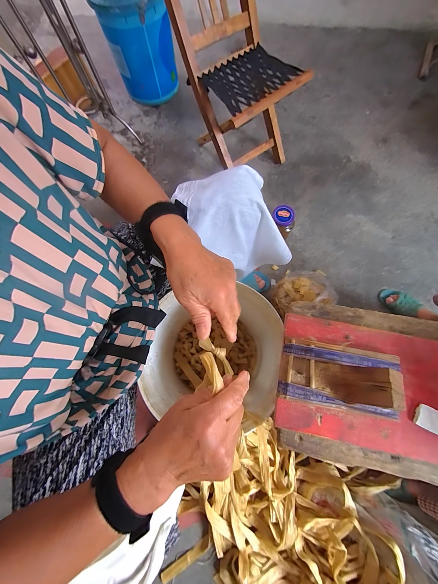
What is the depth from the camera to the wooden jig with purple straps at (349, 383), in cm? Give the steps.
Edges: (280, 366), (404, 389)
Physical size parallel to the image plane ≈ 16.3 cm
Apparent size = √((404 - 280)² + (389 - 366)²) = 126 px
Focal length ≈ 220 px
Depth = focal length · physical size / apparent size = 220 · 16.3 / 126 = 28.5 cm
